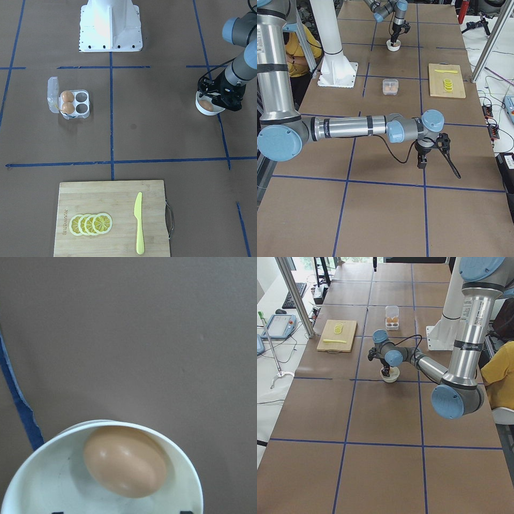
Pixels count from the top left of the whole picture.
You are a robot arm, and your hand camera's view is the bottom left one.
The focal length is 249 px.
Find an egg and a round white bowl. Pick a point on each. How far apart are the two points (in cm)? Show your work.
Egg: at (124, 460), depth ≈ 15.5 cm
Round white bowl: at (178, 470), depth ≈ 17.3 cm
Difference across the image ≈ 4.1 cm
Depth difference = 17.3 - 15.5 = 1.8 cm
Straight-line distance = sqrt(difference across the image^2 + depth difference^2) = sqrt(4.1^2 + 1.8^2) = 4.5 cm
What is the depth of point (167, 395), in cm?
19.0
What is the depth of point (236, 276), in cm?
18.4
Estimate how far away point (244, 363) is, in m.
0.195
